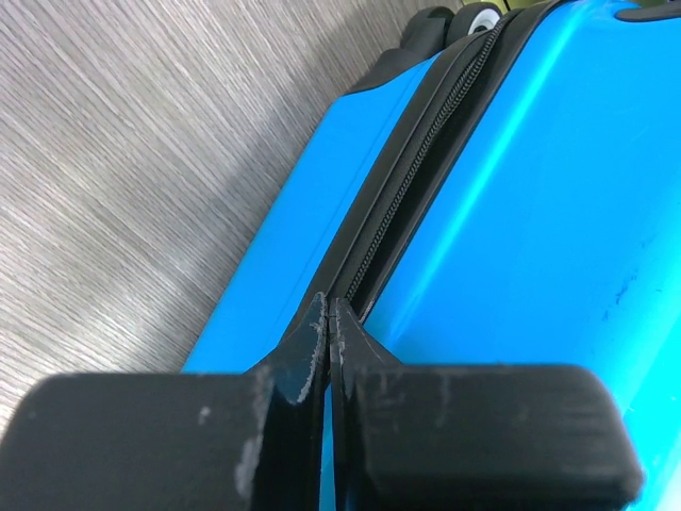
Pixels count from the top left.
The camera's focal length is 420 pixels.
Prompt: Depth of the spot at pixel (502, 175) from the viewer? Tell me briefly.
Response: I'd say 0.152m.

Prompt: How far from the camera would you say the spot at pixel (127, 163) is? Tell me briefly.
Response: 0.206m from the camera.

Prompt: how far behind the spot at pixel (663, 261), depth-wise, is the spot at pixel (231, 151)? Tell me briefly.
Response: Looks like 0.120m.

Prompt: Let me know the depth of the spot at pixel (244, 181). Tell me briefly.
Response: It's roughly 0.243m from the lens.

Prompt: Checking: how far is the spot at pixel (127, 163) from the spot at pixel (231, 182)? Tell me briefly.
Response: Straight line: 0.055m.

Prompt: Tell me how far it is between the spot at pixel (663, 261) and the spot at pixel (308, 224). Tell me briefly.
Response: The distance is about 0.141m.

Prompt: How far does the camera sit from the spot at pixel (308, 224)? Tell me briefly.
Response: Depth: 0.206m.

